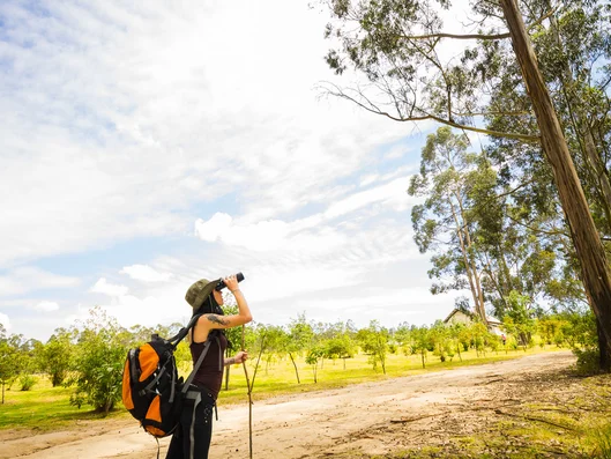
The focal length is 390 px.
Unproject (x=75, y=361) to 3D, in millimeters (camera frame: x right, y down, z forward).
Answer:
(-7220, 4145, 12339)

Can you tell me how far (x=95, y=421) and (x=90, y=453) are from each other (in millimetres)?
5522

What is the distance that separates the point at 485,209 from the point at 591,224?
7.57 metres

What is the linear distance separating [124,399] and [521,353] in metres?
27.9

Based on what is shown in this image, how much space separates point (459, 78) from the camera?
13.4m

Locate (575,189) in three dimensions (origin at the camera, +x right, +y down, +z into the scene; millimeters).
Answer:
(6032, -899, 8497)

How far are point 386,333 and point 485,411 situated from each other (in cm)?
1563

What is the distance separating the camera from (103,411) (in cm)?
1258

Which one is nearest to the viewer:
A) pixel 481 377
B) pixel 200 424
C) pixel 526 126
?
pixel 200 424

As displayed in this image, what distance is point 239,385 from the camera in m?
19.4

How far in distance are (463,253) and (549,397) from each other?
25.6 m

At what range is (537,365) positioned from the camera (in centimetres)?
1315

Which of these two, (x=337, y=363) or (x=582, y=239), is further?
(x=337, y=363)

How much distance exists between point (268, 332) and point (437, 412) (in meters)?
13.0

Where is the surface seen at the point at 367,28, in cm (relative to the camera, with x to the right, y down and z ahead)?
(196, -629, 1208)

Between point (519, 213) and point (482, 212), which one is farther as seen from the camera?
point (519, 213)

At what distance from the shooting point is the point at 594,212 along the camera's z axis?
18496 mm

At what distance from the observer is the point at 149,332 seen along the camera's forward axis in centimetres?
1582

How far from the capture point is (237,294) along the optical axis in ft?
8.62

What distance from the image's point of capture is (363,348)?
21.2 meters

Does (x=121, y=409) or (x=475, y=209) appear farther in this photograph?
(x=475, y=209)

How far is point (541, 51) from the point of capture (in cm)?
1327

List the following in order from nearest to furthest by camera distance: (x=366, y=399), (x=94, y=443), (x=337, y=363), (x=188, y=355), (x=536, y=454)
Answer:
(x=536, y=454) < (x=94, y=443) < (x=366, y=399) < (x=188, y=355) < (x=337, y=363)
